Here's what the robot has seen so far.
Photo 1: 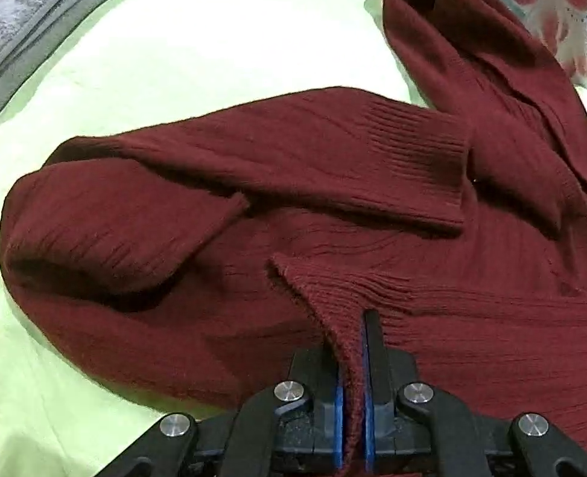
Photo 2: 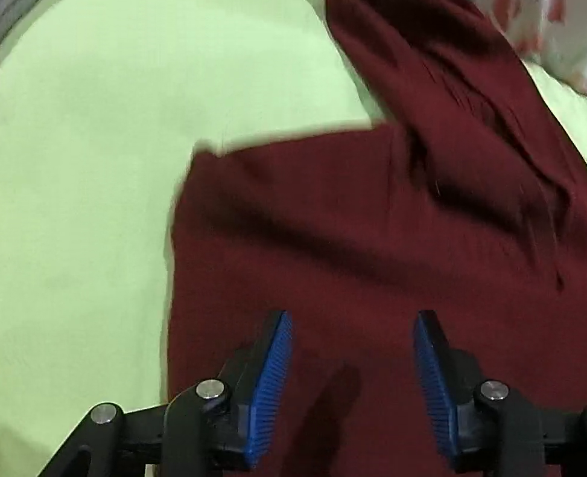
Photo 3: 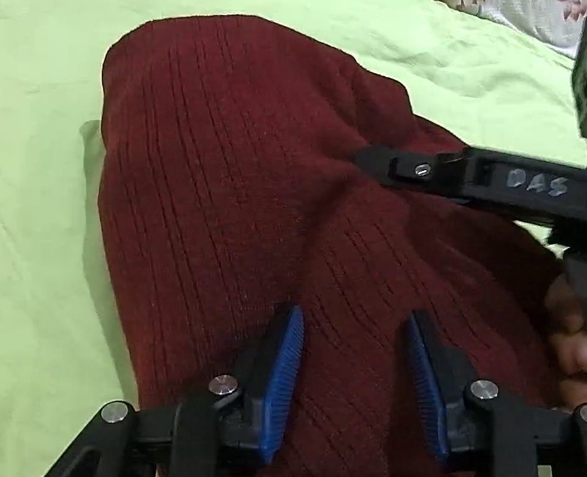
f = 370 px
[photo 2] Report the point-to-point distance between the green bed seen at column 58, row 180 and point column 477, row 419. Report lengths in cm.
21.8 centimeters
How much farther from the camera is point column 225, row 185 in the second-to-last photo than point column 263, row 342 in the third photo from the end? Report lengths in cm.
2.5 centimeters
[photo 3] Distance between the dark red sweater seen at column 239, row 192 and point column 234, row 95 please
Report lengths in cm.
4.7 centimeters
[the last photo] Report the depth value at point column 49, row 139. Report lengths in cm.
18.4 centimeters
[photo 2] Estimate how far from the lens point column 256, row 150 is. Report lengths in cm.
19.5 centimeters
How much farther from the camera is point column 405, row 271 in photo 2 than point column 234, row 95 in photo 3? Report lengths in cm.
4.7 centimeters
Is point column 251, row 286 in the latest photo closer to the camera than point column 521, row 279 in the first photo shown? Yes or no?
Yes
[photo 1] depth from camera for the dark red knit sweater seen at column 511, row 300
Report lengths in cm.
18.6 centimeters
